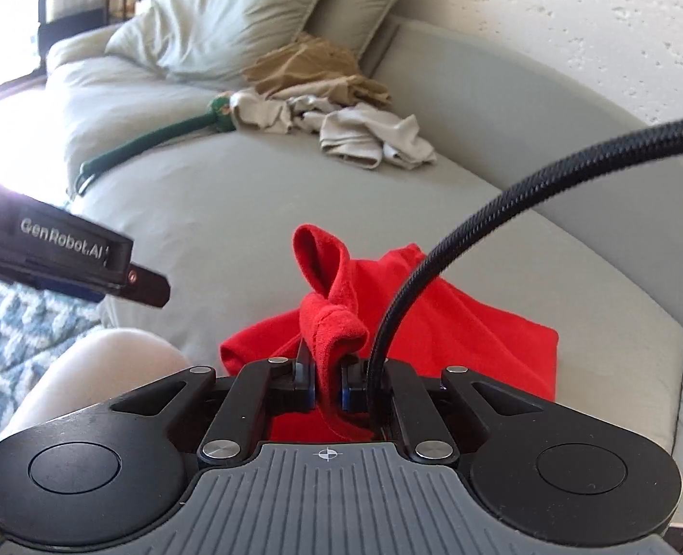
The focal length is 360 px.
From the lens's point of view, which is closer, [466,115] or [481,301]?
[481,301]

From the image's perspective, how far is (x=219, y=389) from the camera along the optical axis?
84 mm

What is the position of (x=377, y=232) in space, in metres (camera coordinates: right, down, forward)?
(0.042, -0.052, 0.419)

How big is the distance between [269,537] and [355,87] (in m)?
0.669

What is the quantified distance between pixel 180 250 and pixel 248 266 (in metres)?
0.069

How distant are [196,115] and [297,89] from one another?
19.6 centimetres

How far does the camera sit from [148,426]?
0.198ft

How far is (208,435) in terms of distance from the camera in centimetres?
6.2

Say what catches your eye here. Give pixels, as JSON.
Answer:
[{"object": "bunched red garment", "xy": [445, 326]}]

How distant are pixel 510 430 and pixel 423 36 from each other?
825mm

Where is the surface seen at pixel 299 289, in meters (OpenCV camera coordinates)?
(-0.038, 0.011, 0.321)

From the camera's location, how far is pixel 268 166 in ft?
1.575

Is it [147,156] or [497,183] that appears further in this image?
[497,183]

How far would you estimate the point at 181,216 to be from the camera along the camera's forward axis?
35.1 centimetres

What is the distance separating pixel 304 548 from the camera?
0.038 meters

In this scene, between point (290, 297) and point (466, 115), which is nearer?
point (290, 297)

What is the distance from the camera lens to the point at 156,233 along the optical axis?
323 mm

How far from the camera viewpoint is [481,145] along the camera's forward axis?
24.05 inches
